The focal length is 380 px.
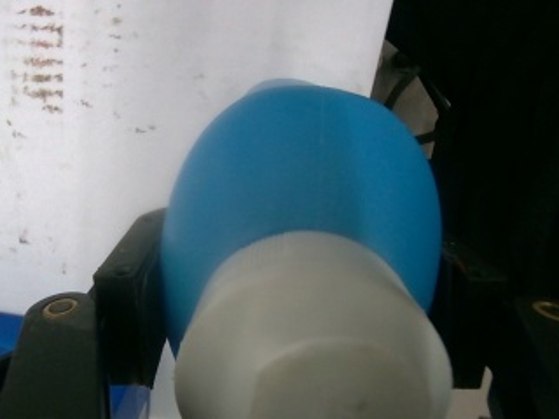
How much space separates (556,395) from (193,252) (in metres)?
0.066

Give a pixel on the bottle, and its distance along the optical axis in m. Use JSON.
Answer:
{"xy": [301, 201], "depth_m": 0.077}

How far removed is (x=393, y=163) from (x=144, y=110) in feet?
0.826

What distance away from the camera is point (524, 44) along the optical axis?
13.82 inches

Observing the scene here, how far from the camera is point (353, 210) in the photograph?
0.080 m

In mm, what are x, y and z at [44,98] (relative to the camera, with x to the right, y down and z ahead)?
(-186, -88, 282)

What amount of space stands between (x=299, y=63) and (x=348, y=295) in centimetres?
26.4

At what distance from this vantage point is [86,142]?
11.58 inches

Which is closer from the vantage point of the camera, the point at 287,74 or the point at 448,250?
the point at 448,250

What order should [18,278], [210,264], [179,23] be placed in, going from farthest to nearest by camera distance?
[18,278] → [179,23] → [210,264]

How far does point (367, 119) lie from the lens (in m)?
0.089

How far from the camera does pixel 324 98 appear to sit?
9.0 centimetres

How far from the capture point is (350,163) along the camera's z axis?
8.3 centimetres

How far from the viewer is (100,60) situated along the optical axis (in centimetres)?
27.8

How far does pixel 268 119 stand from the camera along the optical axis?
0.281ft

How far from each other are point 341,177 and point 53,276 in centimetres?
33.4

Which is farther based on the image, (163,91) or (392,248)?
(163,91)

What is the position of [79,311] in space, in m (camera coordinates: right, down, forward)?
(-0.039, 0.020, 0.070)
